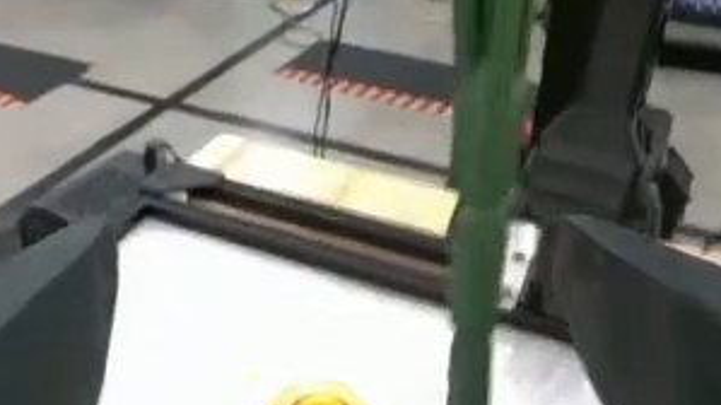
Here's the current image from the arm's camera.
Tell me how far into the scene the spot at (223, 336) sits, measured from the camera. Use cm. Format: JSON

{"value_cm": 58.2}

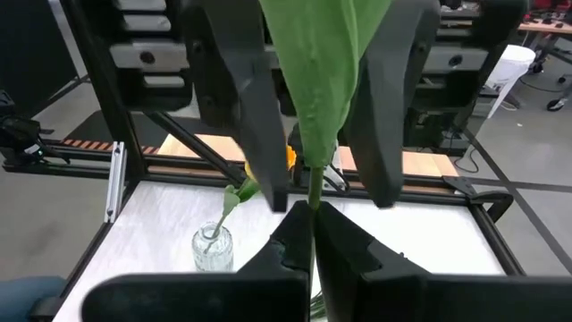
Tell me how far into the scene the spot at (165, 125) sits, measured from the camera. Use cm. Format: JSON

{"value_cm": 52.1}

